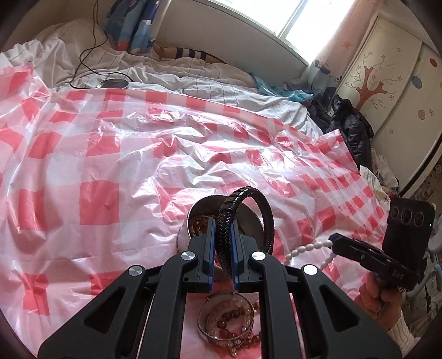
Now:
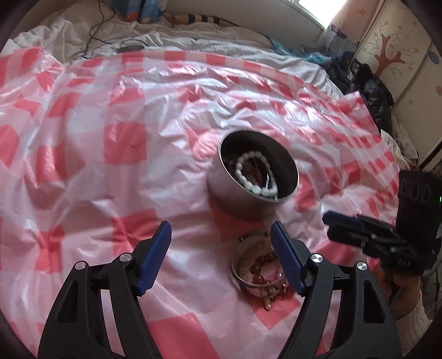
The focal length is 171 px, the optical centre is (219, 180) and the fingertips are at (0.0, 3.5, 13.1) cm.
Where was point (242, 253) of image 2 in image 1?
[209, 310]
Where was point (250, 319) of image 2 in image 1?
out of view
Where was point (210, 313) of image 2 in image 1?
out of view
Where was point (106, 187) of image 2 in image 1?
[83, 247]
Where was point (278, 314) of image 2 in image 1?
out of view
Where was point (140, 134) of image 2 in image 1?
[113, 194]
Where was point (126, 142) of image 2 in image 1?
[100, 202]
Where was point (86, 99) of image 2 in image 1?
[65, 143]
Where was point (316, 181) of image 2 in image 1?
[287, 236]
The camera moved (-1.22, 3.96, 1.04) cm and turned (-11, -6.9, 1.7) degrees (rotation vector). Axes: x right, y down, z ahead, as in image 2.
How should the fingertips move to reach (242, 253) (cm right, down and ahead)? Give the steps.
In image 1: (209, 310)
Lens distortion: too large to triangulate
Depth by eye ≈ 16.3 cm
Right of the camera ≈ 2.3 cm
Down from the camera ≈ 7.6 cm
Offset = (right, down, depth) - fingertips = (2.3, 7.6, 16.3) - (0.0, 3.5, 13.1) = (2.3, 4.1, 3.2) cm
Between the fingers? no
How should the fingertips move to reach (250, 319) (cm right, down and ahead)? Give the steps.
In image 1: out of view, so can't triangulate
Depth by eye ≈ 11.9 cm
Right of the camera ≈ 2.9 cm
Down from the camera ≈ 13.2 cm
Offset = (right, down, depth) - fingertips = (2.9, 13.2, 11.9) - (0.0, 3.5, 13.1) = (2.9, 9.7, -1.2) cm
Between the fingers? no
